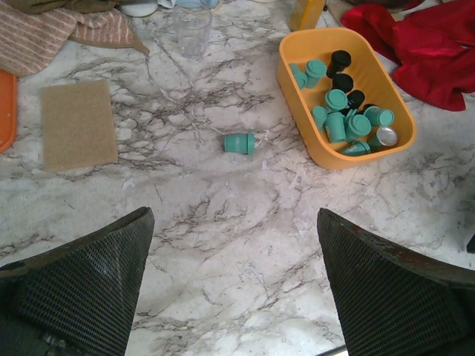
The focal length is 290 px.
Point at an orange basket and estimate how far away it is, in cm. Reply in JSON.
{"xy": [302, 46], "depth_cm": 50.1}
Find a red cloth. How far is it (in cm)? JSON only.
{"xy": [436, 72], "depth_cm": 53.0}
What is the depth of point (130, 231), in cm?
11.8
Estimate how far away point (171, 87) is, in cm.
48.4
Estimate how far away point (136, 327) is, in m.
0.35
